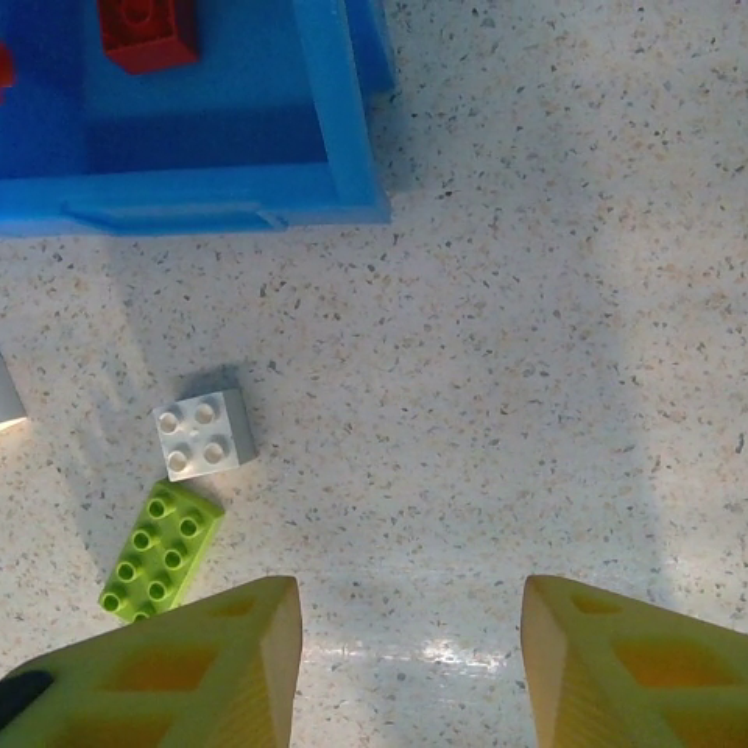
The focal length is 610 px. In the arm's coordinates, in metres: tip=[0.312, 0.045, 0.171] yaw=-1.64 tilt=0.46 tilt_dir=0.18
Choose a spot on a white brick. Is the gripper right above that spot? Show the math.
White brick: pixel (204, 432)
Spot straight below the gripper: (456, 459)
Gap right in the image ~ -0.100 m
Gap up in the image ~ 0.014 m
Image right, in the arm's axes = (cos(yaw), sin(yaw)) = (cos(-1.64), sin(-1.64)) = (-0.069, -0.998)
Image up, in the arm's axes = (-sin(yaw), cos(yaw)) = (0.998, -0.069)
Move = gap right * image right + gap up * image up = -0.100 * (-0.069, -0.998) + 0.014 * (0.998, -0.069) = (0.021, 0.099) m
Target = tip + move = (0.312, 0.045) + (0.021, 0.099) = (0.333, 0.144) m
Length of the move = sqrt(0.021**2 + 0.099**2) = 0.101 m
Lined up (within 0.02 m)? 0.101 >= 0.02, so no
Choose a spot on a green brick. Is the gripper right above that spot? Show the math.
Green brick: pixel (161, 549)
Spot straight below the gripper: (456, 459)
Gap right in the image ~ -0.127 m
Gap up in the image ~ -0.038 m
Image right, in the arm's axes = (cos(yaw), sin(yaw)) = (cos(-1.64), sin(-1.64)) = (-0.069, -0.998)
Image up, in the arm's axes = (-sin(yaw), cos(yaw)) = (0.998, -0.069)
Move = gap right * image right + gap up * image up = -0.127 * (-0.069, -0.998) + (-0.038) * (0.998, -0.069) = (-0.029, 0.129) m
Target = tip + move = (0.312, 0.045) + (-0.029, 0.129) = (0.283, 0.174) m
Length of the move = sqrt((-0.029)**2 + 0.129**2) = 0.132 m
Lined up (within 0.02 m)? 0.132 >= 0.02, so no
